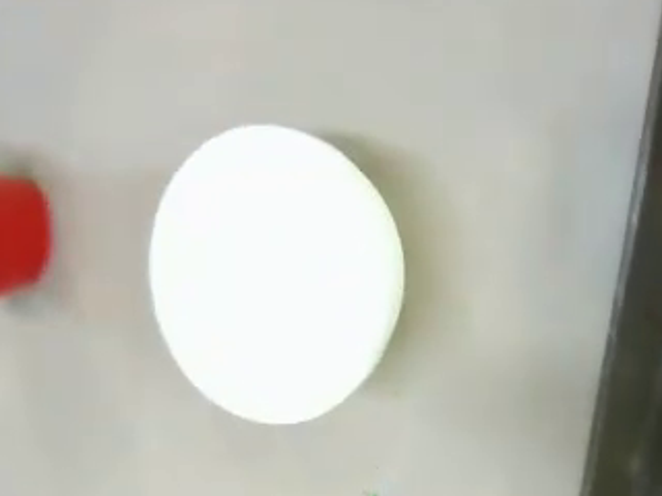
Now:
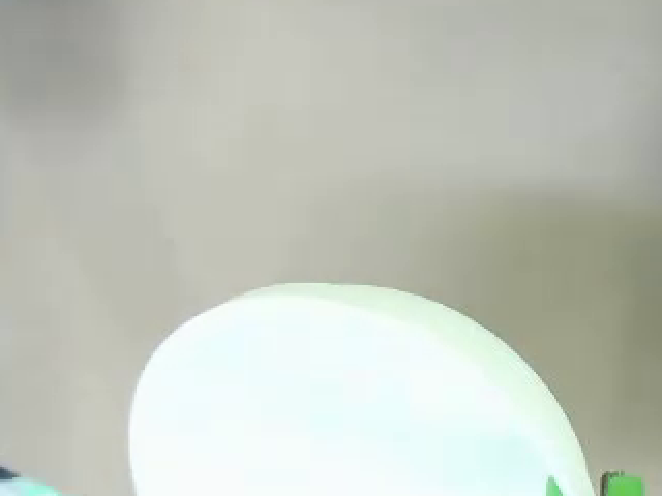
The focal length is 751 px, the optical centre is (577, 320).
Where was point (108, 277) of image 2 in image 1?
[94, 346]
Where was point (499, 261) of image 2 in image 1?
[403, 360]
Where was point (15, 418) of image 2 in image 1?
[13, 461]
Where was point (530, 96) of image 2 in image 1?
[431, 211]
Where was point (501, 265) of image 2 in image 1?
[405, 364]
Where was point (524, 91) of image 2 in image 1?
[426, 207]
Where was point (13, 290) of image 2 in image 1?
[19, 347]
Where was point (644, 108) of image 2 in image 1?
[527, 224]
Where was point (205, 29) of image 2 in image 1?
[179, 138]
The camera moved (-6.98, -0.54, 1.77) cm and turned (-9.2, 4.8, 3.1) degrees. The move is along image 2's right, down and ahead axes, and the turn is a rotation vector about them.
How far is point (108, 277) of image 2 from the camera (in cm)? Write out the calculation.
In image 1: (94, 346)
Lens distortion: too large to triangulate
Depth: about 31.6 cm
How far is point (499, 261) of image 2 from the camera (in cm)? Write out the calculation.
In image 1: (403, 360)
Lens distortion: small
Without the rotation = (403, 360) rotated by (9.2, -4.8, -3.1) degrees = (334, 250)
Parallax in x = 334 - 499 = -165 px
Pixels from centre = 334 - 577 = -243 px
Depth = (focal length * move right - pixels from centre * move ahead) / parallax = (751 * (-6.98) - (-243) * 1.77) / (-165) = (-5241.98 - (-430.11)) / (-165) = -4811.87 / (-165) = 29.2 cm
